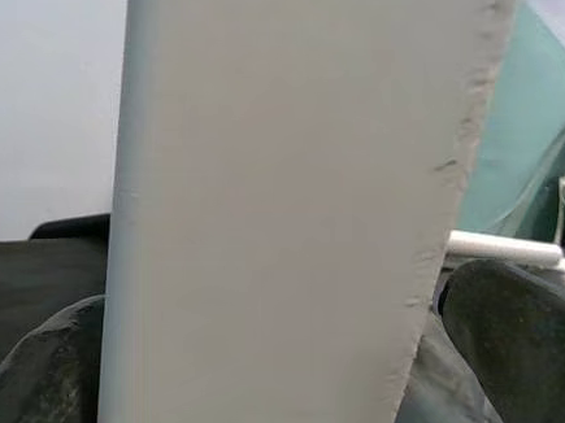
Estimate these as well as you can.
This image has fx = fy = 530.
distance from camera to the spot at pixel column 155, row 231?
A. 87 mm B. 61 mm
B
Estimate, in the real 3D scene, the distance from the spot at pixel column 163, row 258 to the panel near column 299, row 235. Answer in mm.
16 mm.
What's the distance between the spot at pixel column 252, row 358 and the spot at pixel column 170, row 277 (mm)?
15 mm.
